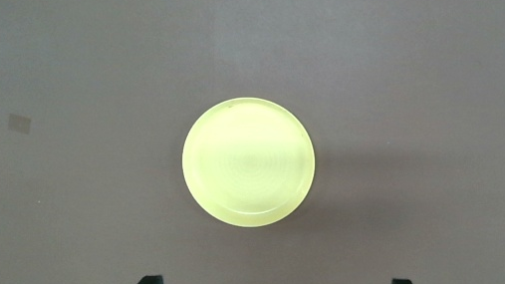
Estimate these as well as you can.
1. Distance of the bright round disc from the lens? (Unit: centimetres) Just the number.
55.4
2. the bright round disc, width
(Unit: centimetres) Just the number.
18.6
